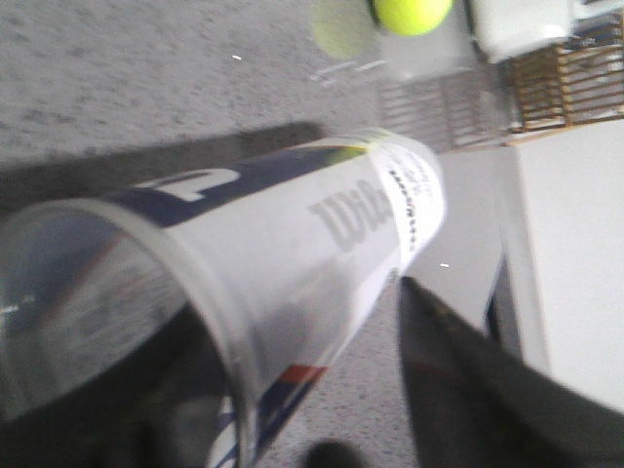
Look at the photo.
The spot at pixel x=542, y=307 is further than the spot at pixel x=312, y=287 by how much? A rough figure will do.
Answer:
about 91 cm
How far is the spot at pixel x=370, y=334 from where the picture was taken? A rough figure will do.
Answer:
about 31 cm
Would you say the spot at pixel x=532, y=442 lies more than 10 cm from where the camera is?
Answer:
no
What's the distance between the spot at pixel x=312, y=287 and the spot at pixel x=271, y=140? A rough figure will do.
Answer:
about 13 cm
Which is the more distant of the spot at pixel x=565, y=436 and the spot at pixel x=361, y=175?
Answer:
the spot at pixel x=361, y=175
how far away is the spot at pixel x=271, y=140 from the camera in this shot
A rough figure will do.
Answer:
about 24 cm
